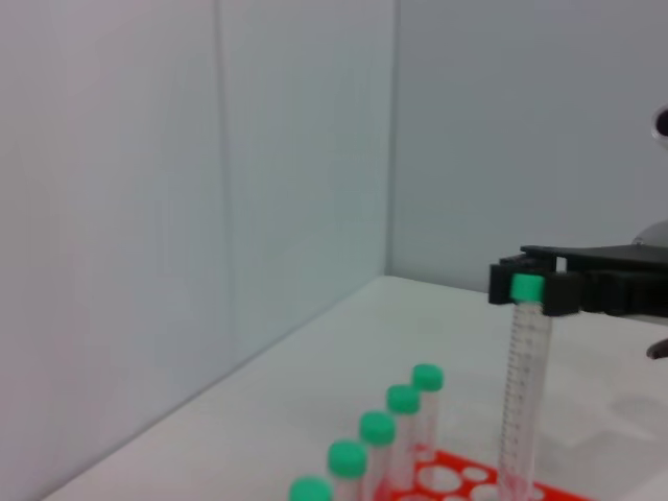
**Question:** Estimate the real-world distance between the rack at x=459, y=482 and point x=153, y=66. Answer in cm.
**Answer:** ~35.9 centimetres

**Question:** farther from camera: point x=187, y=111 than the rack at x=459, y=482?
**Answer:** Yes

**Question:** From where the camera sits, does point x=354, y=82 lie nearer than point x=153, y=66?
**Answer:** No

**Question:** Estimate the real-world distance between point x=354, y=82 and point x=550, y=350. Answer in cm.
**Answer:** ~37.5 centimetres

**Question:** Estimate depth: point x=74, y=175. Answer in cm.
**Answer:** ~42.6 centimetres

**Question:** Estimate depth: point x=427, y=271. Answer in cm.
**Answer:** ~89.8 centimetres

